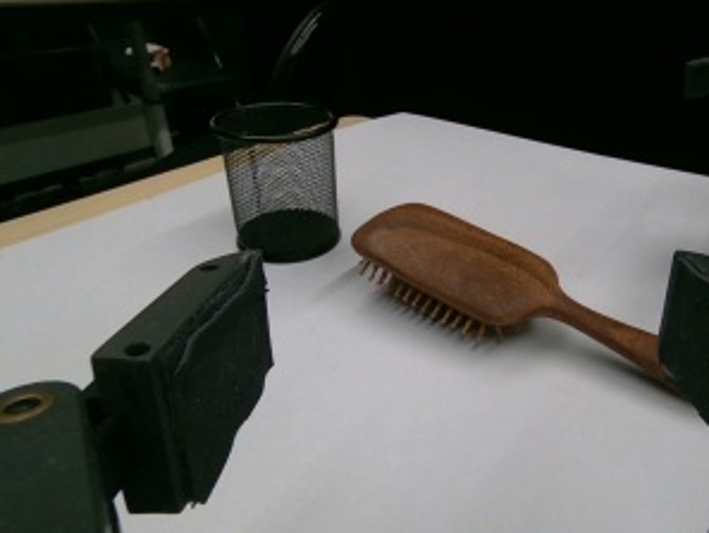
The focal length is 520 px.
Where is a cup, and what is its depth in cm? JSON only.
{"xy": [273, 218], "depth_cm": 37.7}
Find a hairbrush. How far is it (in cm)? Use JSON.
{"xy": [454, 271], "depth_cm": 31.7}
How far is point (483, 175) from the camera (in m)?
0.565
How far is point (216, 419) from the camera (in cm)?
8.0
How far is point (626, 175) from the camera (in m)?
0.581
